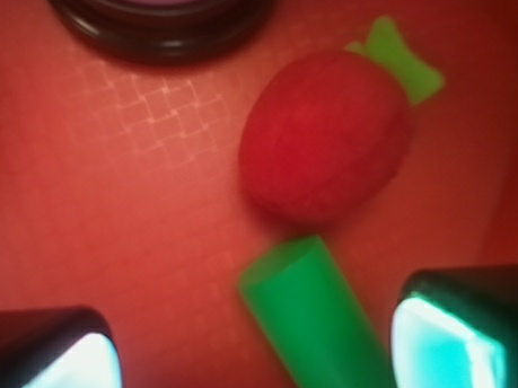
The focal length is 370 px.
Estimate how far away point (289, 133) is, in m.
0.094
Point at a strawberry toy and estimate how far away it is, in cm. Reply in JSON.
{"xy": [325, 152], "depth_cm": 9.3}
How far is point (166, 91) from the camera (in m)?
0.125
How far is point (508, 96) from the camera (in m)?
0.149
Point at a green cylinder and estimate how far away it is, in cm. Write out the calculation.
Pixel: (324, 340)
Opposite edges: (289, 371), (370, 323)
Size in the image = √((370 − 289)² + (371 − 323)²) = 94 px
Actual size ≈ 2.8 cm
Distance from the camera = focal length × actual size ÷ size in the image = 370 × 2.8 ÷ 94 = 11.0 cm
